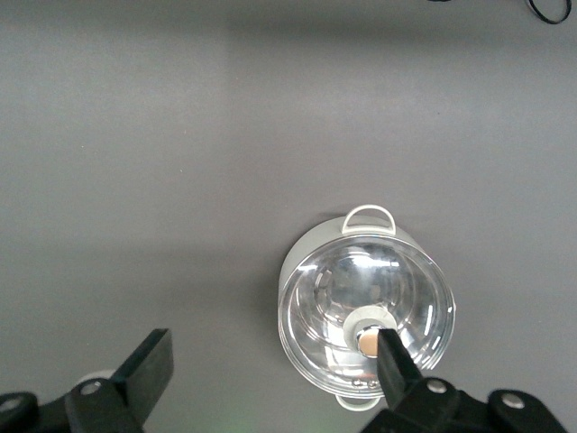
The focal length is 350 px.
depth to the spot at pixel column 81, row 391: 11 cm
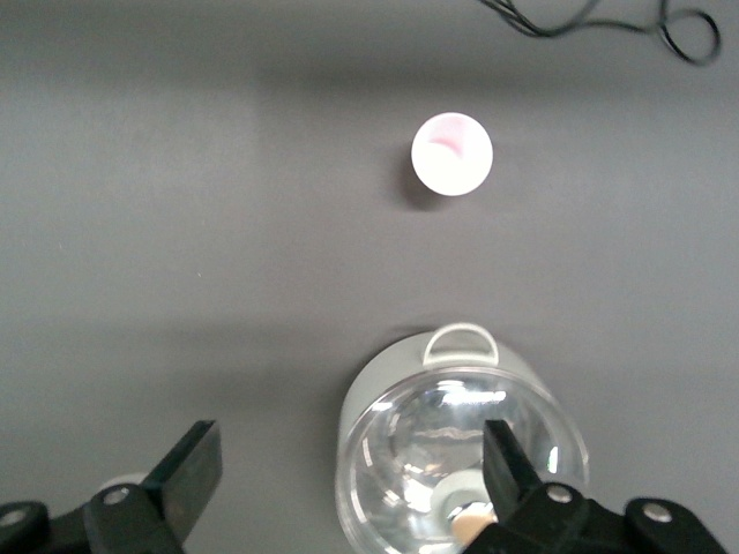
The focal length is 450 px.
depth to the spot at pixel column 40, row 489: 56 cm
